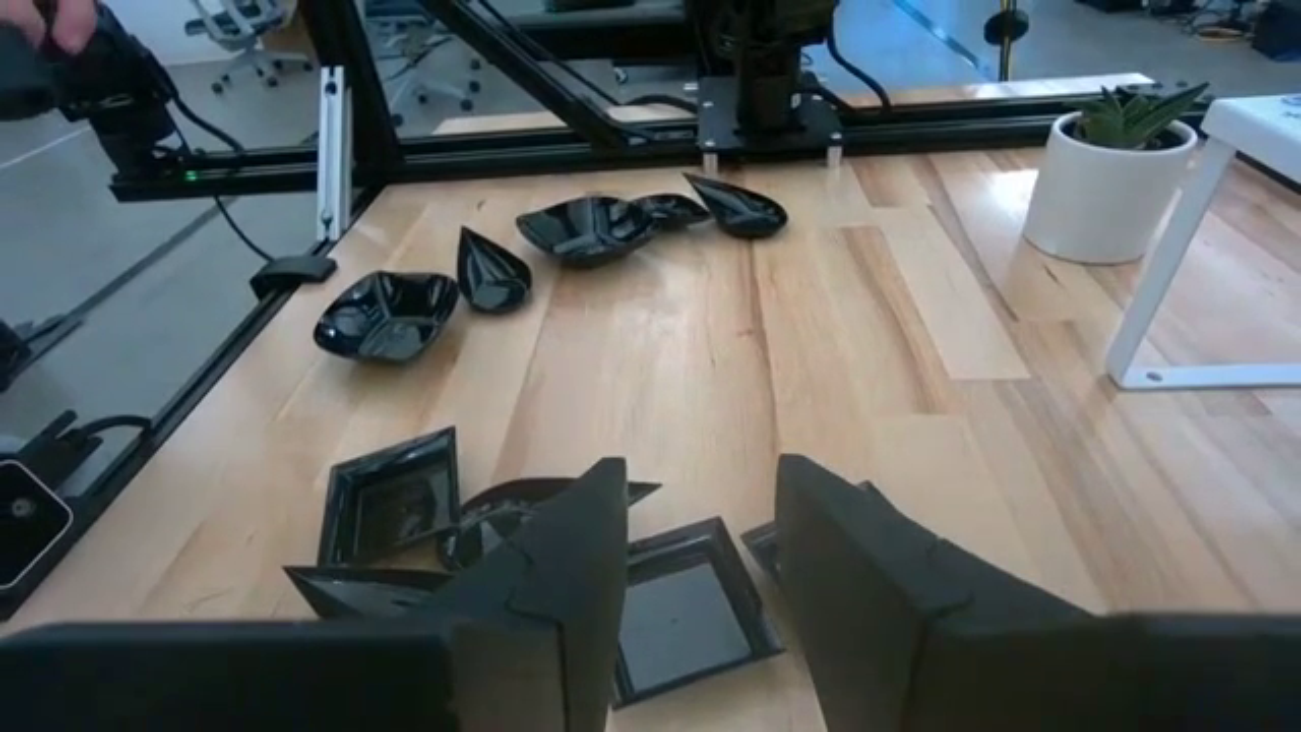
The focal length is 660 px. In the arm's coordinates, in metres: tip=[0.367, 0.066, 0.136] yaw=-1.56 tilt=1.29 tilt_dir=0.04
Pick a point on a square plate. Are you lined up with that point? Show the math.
Square plate: pixel (694, 629)
Where the gripper would land if lowered straight down: below the picture
Error right in the picture ≈ -0.005 m
Error up in the picture ≈ 0.064 m
Picture right, in the arm's axes = (cos(yaw), sin(yaw)) = (cos(-1.56), sin(-1.56)) = (0.011, -1.000)
Picture up, in the arm's axes = (-sin(yaw), cos(yaw)) = (1.000, 0.011)
Move = error right × picture right + error up × picture up = -0.005 × (0.011, -1.000) + 0.064 × (1.000, 0.011) = (0.064, 0.006) m
Target = tip + move = (0.367, 0.066) + (0.064, 0.006) = (0.431, 0.072) m
Distance to move = √(0.064² + 0.006²) = 0.064 m
Lined up (within 0.02 m)? 0.064 ≥ 0.02, so no
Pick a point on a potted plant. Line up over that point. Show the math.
Potted plant: pixel (1123, 143)
Where the gripper would land if lowered straight down: below the picture
Error right in the picture ≈ 0.269 m
Error up in the picture ≈ 0.320 m
Picture right, in the arm's axes = (cos(yaw), sin(yaw)) = (cos(-1.56), sin(-1.56)) = (0.011, -1.000)
Picture up, in the arm's axes = (-sin(yaw), cos(yaw)) = (1.000, 0.011)
Move = error right × picture right + error up × picture up = 0.269 × (0.011, -1.000) + 0.320 × (1.000, 0.011) = (0.323, -0.265) m
Target = tip + move = (0.367, 0.066) + (0.323, -0.265) = (0.690, -0.199) m
Distance to move = √(0.323² + (-0.265)²) = 0.418 m
Lined up already (within 0.02 m)? 0.418 ≥ 0.02, so no
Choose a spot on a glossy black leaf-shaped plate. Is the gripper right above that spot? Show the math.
Glossy black leaf-shaped plate: pixel (381, 324)
Where the gripper would land if lowered straight down: below the picture
Error right in the picture ≈ -0.186 m
Error up in the picture ≈ 0.264 m
Picture right, in the arm's axes = (cos(yaw), sin(yaw)) = (cos(-1.56), sin(-1.56)) = (0.011, -1.000)
Picture up, in the arm's axes = (-sin(yaw), cos(yaw)) = (1.000, 0.011)
Move = error right × picture right + error up × picture up = -0.186 × (0.011, -1.000) + 0.264 × (1.000, 0.011) = (0.262, 0.189) m
Target = tip + move = (0.367, 0.066) + (0.262, 0.189) = (0.629, 0.255) m
Distance to move = √(0.262² + 0.189²) = 0.323 m
Lined up (within 0.02 m)? 0.323 ≥ 0.02, so no
